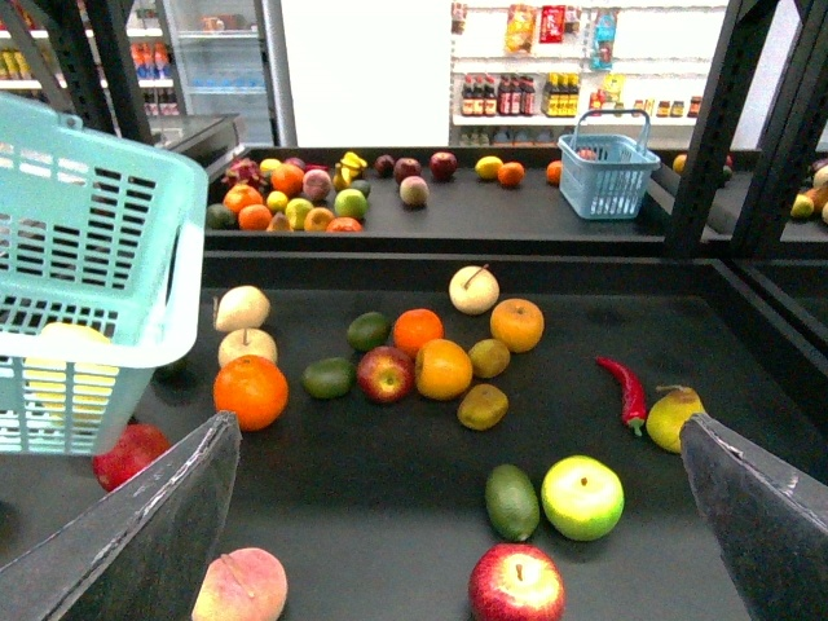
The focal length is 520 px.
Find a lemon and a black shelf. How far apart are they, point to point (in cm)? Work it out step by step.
Lemon: pixel (673, 417), depth ≈ 65.7 cm
Black shelf: pixel (390, 519), depth ≈ 58.9 cm
Offset across the image ≈ 37.5 cm
Depth offset = 65.7 - 58.9 = 6.8 cm
Distance = sqrt(offset across the image^2 + depth offset^2) = sqrt(37.5^2 + 6.8^2) = 38.1 cm
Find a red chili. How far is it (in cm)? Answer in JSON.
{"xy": [631, 393], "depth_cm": 73.9}
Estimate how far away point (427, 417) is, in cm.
73.2
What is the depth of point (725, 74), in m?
0.87
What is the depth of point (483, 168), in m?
1.77
